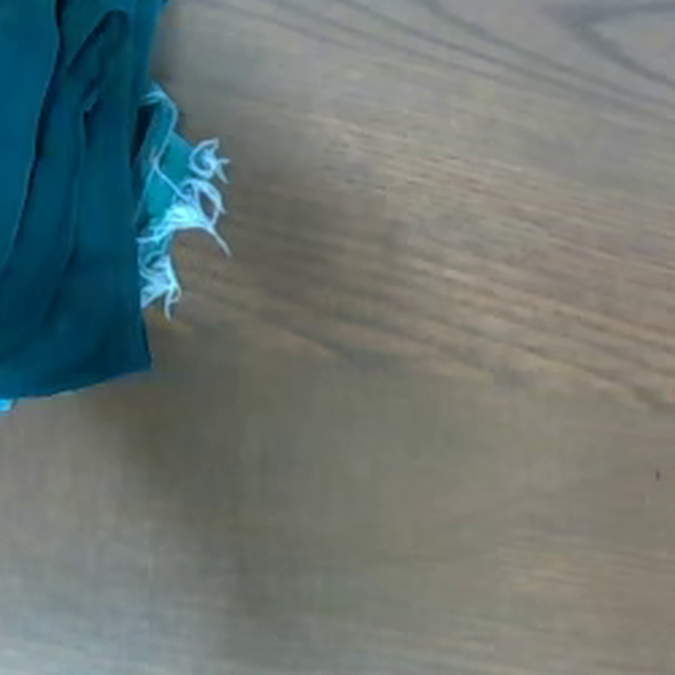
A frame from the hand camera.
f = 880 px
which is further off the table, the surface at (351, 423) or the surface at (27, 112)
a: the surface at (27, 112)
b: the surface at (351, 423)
a

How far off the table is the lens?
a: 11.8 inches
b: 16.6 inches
b

